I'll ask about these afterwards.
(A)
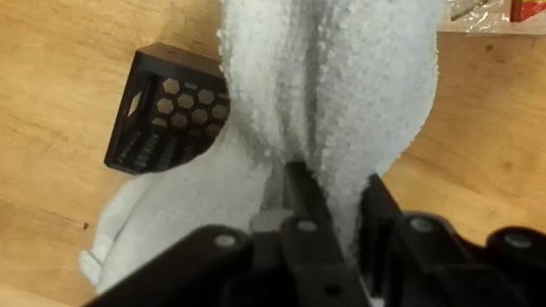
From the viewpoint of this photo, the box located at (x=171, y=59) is 35.9cm away.
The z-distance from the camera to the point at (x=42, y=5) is 46.4cm.
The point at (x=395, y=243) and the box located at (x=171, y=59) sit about 25.9cm from each other.
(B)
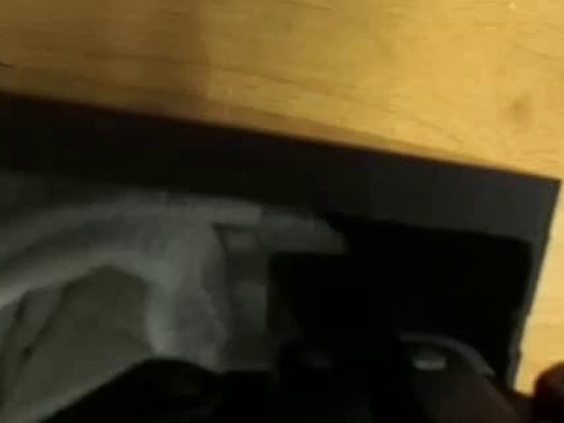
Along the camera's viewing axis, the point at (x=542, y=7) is 32.6cm out.
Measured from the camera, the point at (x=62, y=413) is 11.3cm away.
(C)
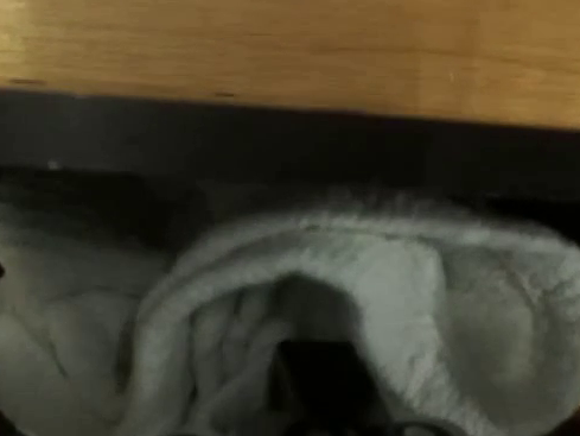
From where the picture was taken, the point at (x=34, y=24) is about 24.0cm away.
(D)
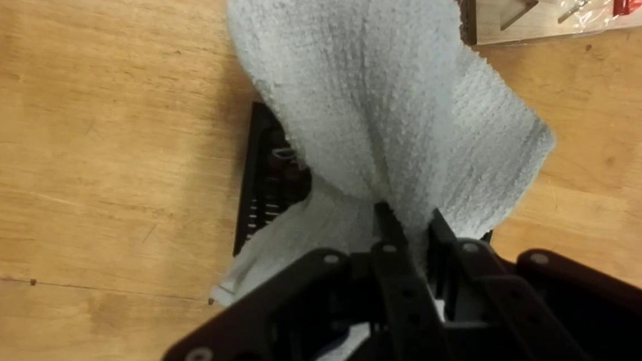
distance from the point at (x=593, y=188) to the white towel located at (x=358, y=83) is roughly 32.2cm
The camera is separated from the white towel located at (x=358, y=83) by 16.1cm.
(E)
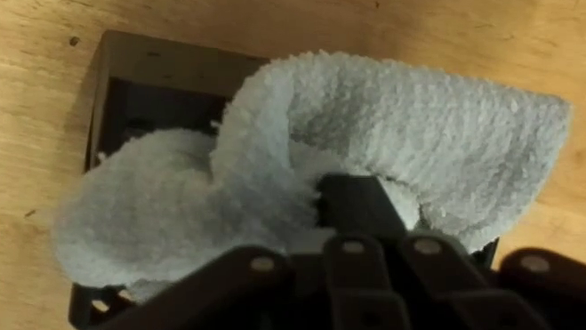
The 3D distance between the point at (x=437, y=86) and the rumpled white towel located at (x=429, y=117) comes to 0.9cm.
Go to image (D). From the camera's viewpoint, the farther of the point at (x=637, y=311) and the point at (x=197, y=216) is the point at (x=197, y=216).
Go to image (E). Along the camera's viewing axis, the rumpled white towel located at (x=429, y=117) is 17.3cm out.
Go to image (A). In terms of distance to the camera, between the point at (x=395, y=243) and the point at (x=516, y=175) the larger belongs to the point at (x=516, y=175).
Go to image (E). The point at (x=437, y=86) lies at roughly 17.4cm from the camera.
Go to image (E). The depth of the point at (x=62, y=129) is 30.2cm.
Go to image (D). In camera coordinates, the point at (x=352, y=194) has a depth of 17.3cm.
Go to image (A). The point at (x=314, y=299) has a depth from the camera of 9.7cm.
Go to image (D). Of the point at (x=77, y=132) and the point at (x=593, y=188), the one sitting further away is the point at (x=593, y=188).
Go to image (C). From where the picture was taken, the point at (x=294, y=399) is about 14.1cm away.
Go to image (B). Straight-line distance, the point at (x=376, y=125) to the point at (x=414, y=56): 2.5cm.
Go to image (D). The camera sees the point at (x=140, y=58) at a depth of 29.7cm.
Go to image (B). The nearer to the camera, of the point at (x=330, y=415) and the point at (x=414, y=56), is the point at (x=330, y=415).
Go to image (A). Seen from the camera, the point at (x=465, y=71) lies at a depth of 50.8cm.
